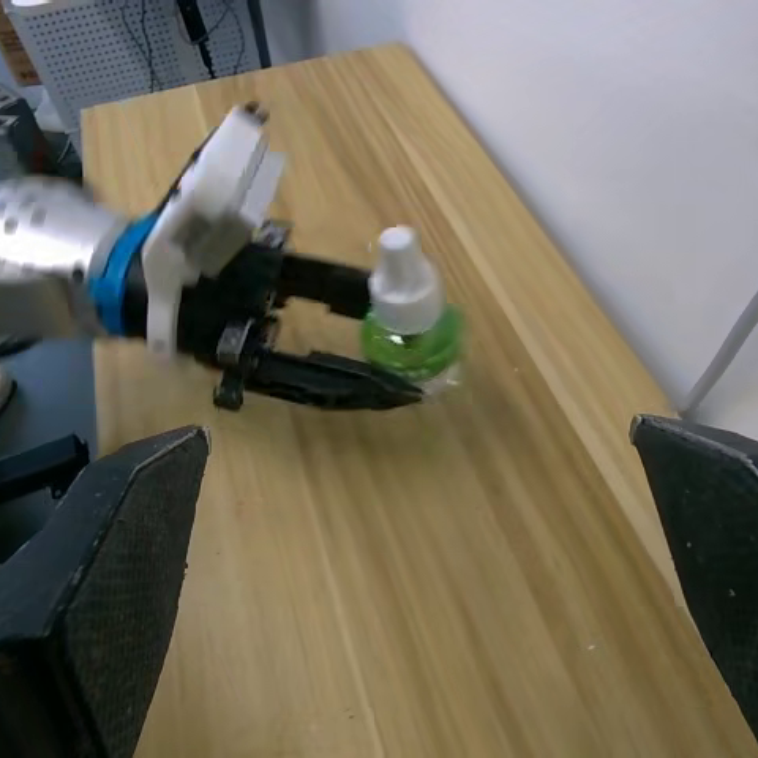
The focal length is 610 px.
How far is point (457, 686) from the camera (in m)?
0.245
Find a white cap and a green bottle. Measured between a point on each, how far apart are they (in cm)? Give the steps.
White cap: pixel (408, 292), depth ≈ 24.1 cm
Green bottle: pixel (411, 330), depth ≈ 25.1 cm
Difference in the image plane ≈ 1.4 cm
Depth difference = 25.1 - 24.1 = 1.0 cm
Straight-line distance = √(difference in the image plane² + depth difference²) = √(1.4² + 1.0²) = 1.7 cm
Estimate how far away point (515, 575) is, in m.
0.269
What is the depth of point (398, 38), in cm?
58.8
